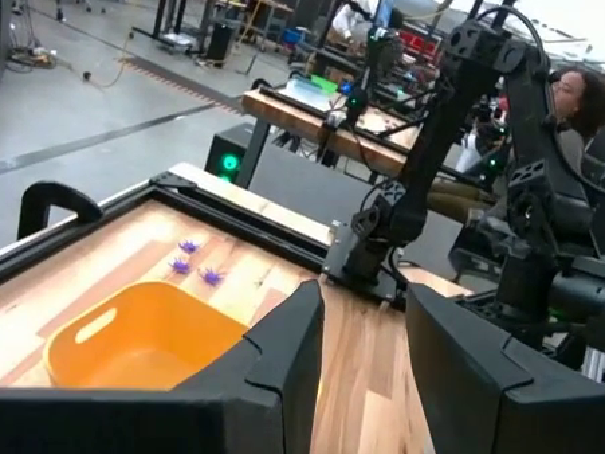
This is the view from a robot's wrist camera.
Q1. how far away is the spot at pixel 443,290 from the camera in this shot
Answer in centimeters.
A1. Roughly 79.6cm.

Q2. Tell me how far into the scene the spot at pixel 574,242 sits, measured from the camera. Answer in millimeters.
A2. Roughly 412mm.

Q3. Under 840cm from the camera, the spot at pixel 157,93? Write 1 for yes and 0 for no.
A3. 1

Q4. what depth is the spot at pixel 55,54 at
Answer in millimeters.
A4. Roughly 4131mm.

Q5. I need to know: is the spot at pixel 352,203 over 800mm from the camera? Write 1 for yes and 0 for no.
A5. 1

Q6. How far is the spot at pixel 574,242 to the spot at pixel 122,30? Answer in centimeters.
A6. Roughly 625.9cm.

